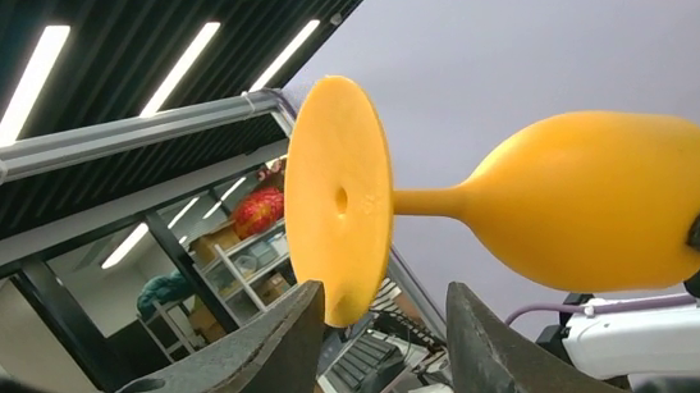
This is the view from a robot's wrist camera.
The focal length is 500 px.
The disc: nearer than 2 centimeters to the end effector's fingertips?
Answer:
Nope
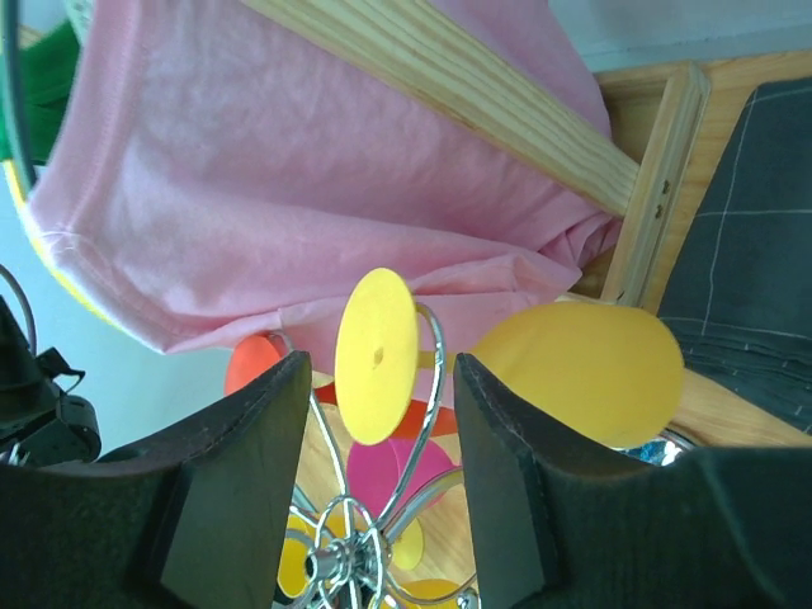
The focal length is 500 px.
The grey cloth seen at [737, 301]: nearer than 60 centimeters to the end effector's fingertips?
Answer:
Yep
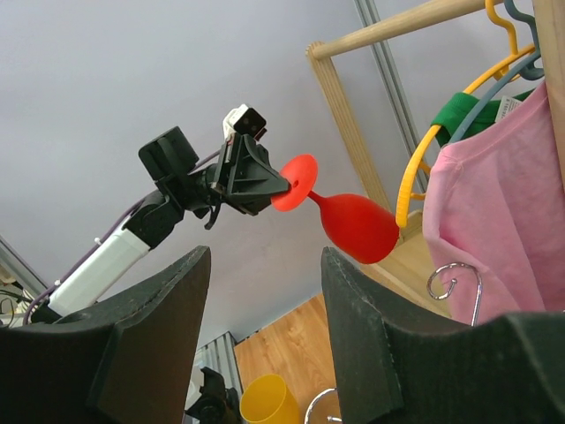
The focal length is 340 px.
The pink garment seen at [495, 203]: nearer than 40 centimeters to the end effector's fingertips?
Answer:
Yep
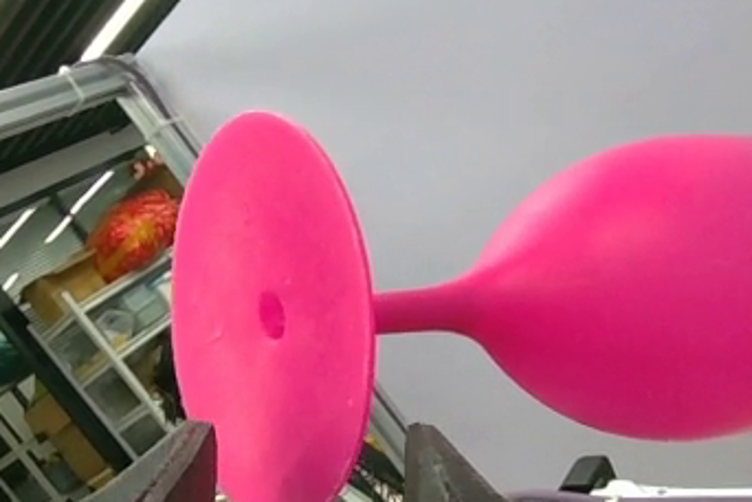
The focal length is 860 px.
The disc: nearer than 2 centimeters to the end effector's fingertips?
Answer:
Nope
